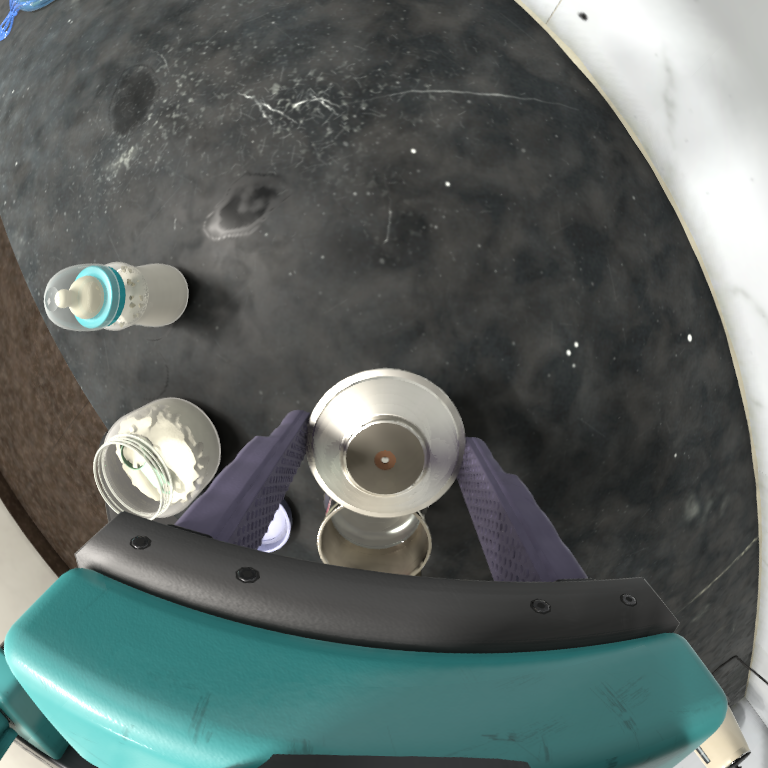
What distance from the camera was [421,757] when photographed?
0.097 ft

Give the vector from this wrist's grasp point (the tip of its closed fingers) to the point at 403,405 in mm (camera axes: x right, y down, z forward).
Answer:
(9, -23, -22)

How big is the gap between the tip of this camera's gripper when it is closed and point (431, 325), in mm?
142

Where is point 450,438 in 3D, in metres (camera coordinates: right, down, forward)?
(0.034, 0.027, 0.191)

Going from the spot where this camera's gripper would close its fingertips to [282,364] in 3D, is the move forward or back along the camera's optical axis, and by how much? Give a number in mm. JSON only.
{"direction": "forward", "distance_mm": 117}

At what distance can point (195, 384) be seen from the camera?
327mm

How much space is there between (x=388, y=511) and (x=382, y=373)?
7.5 cm

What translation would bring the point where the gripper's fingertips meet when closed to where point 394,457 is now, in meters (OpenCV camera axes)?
(0.004, 0.002, -0.023)

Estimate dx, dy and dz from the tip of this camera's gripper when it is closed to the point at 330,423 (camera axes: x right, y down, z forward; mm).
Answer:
(-27, -14, -17)

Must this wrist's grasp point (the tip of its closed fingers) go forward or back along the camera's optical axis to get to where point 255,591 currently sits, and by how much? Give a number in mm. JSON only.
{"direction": "back", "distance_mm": 146}

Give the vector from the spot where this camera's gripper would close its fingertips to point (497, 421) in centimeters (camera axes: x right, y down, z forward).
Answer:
(10.1, 0.0, 12.7)

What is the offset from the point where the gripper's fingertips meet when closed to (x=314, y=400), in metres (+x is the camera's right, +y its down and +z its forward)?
(-0.061, -0.019, 0.123)

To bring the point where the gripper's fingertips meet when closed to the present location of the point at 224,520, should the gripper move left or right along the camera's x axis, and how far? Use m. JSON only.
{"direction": "left", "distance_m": 0.044}

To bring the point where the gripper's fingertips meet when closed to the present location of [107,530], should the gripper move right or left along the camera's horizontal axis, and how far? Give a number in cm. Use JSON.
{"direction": "left", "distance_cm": 5.9}

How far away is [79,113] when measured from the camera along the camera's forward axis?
0.26 meters

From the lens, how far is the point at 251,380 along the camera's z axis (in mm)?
326

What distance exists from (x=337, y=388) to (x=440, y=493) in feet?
0.26

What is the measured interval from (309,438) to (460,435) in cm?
7.8

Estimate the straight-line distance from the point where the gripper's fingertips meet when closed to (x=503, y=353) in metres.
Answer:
0.16

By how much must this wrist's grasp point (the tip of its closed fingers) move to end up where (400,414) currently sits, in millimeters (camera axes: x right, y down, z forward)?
(7, -19, -24)
